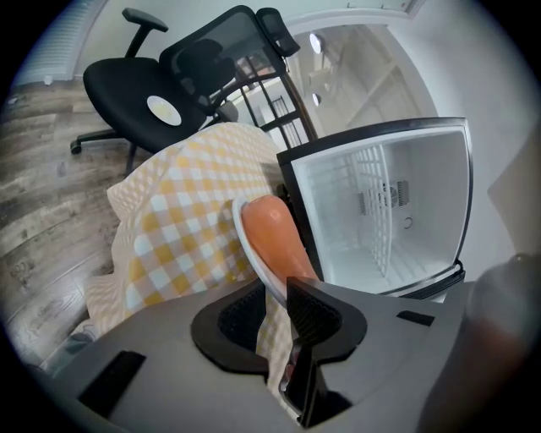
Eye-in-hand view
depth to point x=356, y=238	43.0 centimetres.
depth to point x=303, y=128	82.1 centimetres.
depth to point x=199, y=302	6.2 centimetres.
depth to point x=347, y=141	17.1 centimetres.
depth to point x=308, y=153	19.5 centimetres.
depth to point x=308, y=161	20.3 centimetres.
